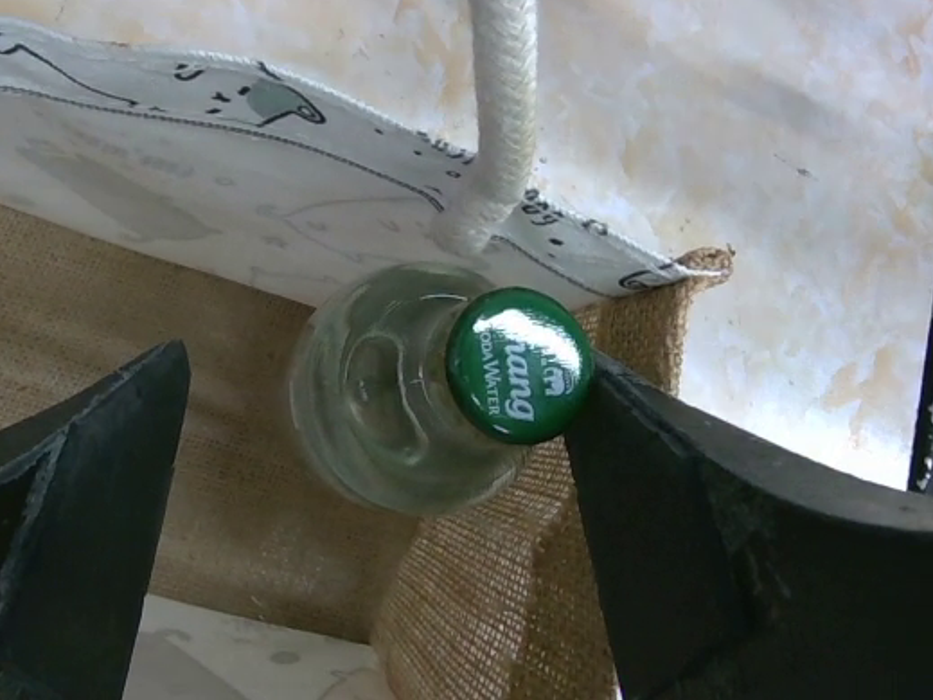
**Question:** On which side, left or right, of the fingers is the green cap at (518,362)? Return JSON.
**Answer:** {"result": "right"}

